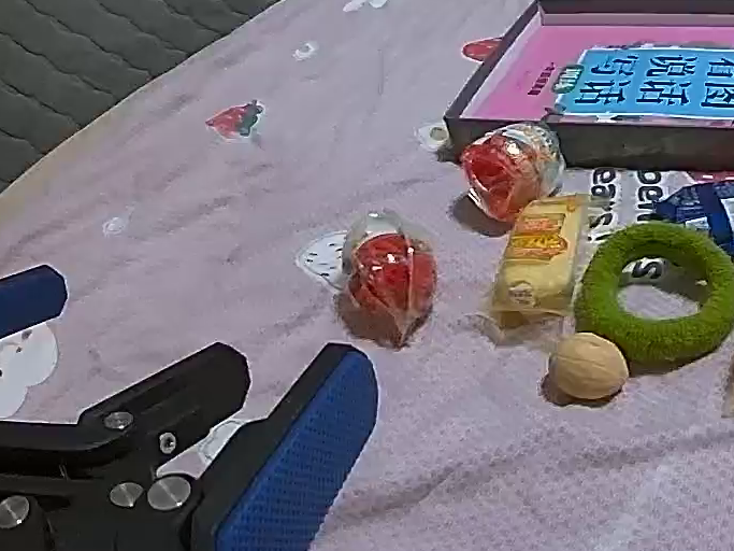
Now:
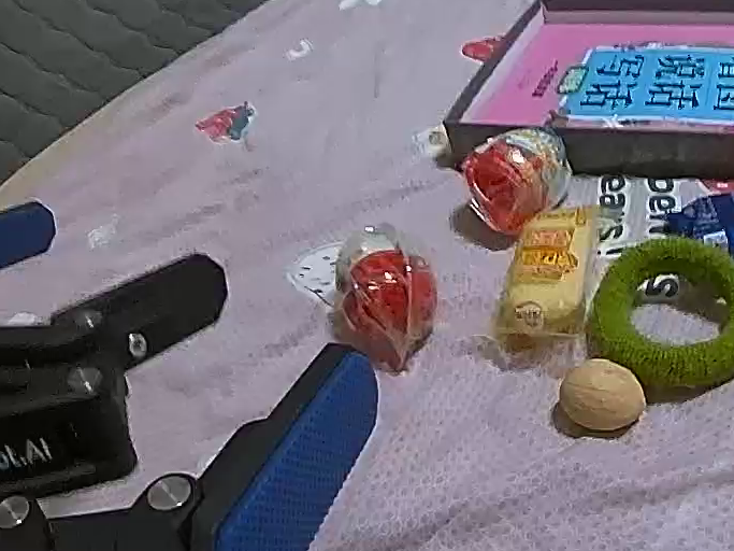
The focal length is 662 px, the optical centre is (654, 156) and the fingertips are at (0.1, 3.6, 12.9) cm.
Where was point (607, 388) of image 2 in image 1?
[592, 359]
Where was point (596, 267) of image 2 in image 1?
[586, 250]
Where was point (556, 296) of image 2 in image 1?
[546, 276]
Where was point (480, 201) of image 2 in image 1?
[478, 191]
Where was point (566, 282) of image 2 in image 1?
[557, 263]
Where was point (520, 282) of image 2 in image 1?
[514, 263]
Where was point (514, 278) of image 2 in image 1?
[508, 260]
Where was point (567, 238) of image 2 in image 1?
[558, 223]
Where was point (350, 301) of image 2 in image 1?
[355, 281]
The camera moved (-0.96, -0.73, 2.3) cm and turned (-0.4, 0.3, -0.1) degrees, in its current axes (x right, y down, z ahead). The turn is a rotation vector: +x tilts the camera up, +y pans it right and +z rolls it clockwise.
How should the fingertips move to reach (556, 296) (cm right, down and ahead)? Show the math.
In image 1: (546, 276)
Lens distortion: small
With the camera's turn undone = (546, 276) rotated by (0.4, -0.3, 0.1) degrees = (542, 271)
Disparity in y = 271 - 296 = -25 px
Pixels from centre = 271 - 156 = 115 px
Depth = (focal length * move down - pixels from centre * move ahead) / disparity = (662 * (-0.73) - 115 * 2.3) / (-25) = (-483.26 - 264.5) / (-25) = -747.76 / (-25) = 29.9 cm
Right of the camera ~ -4.6 cm
Down from the camera ~ 6.5 cm
Offset = (right, down, depth) - fingertips = (-4.6, 6.5, 29.9) - (0.1, 3.6, 12.9) = (-4.7, 2.9, 17.0) cm
Would closing now pinch that exact spot? no
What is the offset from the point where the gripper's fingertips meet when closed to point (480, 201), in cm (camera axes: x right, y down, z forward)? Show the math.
In image 1: (478, 191)
Lens distortion: small
With the camera's turn undone = (478, 191) rotated by (0.4, -0.3, 0.1) degrees = (474, 186)
Disparity in y = 186 - 201 = -15 px
Pixels from centre = 186 - 156 = 30 px
Depth = (focal length * move down - pixels from centre * move ahead) / disparity = (662 * (-0.73) - 30 * 2.3) / (-15) = (-483.26 - 69) / (-15) = -552.26 / (-15) = 36.8 cm
Right of the camera ~ -9.9 cm
Down from the camera ~ 2.6 cm
Offset = (right, down, depth) - fingertips = (-9.9, 2.6, 36.8) - (0.1, 3.6, 12.9) = (-10.0, -1.0, 23.9) cm
Would closing now pinch that exact spot? no
